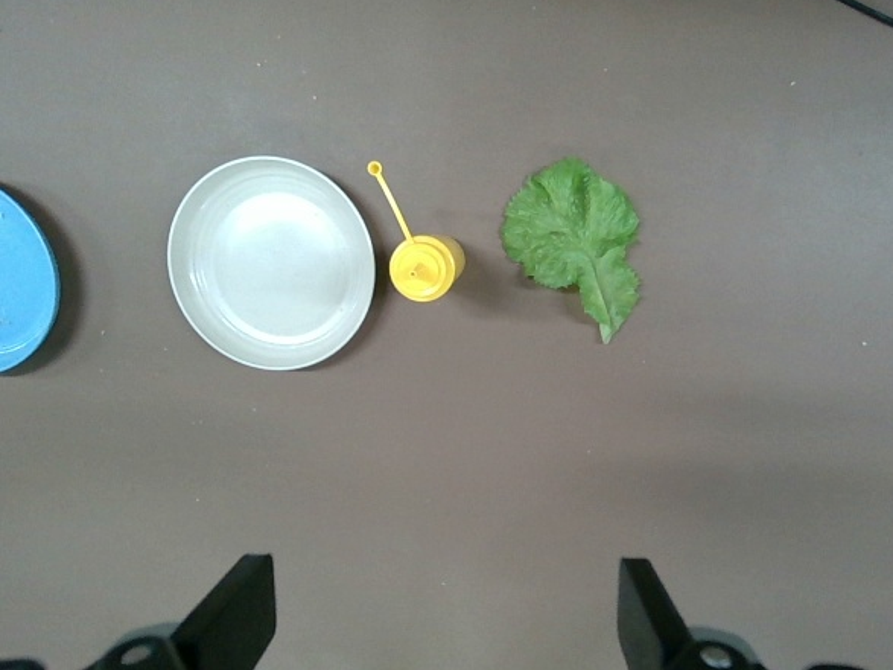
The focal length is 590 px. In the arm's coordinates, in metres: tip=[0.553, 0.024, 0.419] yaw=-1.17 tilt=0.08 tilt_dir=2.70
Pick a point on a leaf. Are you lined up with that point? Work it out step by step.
Leaf: at (569, 221)
Where the gripper would land: (499, 347)
Offset right in the picture ≈ 0.066 m
Offset up in the picture ≈ 0.118 m
Picture right, in the arm's axes = (cos(yaw), sin(yaw)) = (cos(-1.17), sin(-1.17)) = (0.390, -0.921)
Picture up, in the arm's axes = (-sin(yaw), cos(yaw)) = (0.921, 0.390)
Move = offset right × picture right + offset up × picture up = 0.066 × (0.390, -0.921) + 0.118 × (0.921, 0.390) = (0.134, -0.015) m
Target = tip + move = (0.553, 0.024) + (0.134, -0.015) = (0.687, 0.009) m
Distance to move = √(0.134² + (-0.015)²) = 0.135 m
Lined up (within 0.02 m)? 0.135 ≥ 0.02, so no
